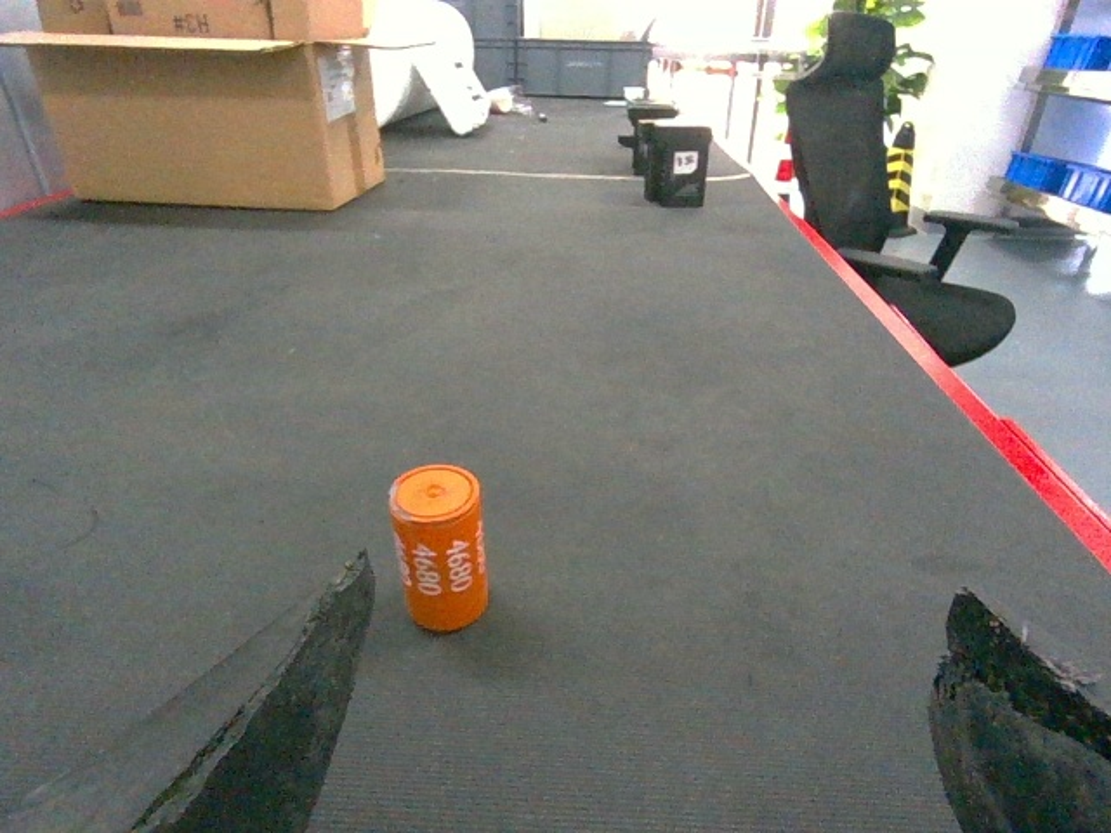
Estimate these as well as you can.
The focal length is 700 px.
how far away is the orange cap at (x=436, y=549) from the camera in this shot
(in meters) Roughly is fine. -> 0.34m from the camera.
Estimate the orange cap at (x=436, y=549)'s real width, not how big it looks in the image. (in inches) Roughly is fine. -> I'd put it at 2in.
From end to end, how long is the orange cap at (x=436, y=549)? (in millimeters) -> 90mm.
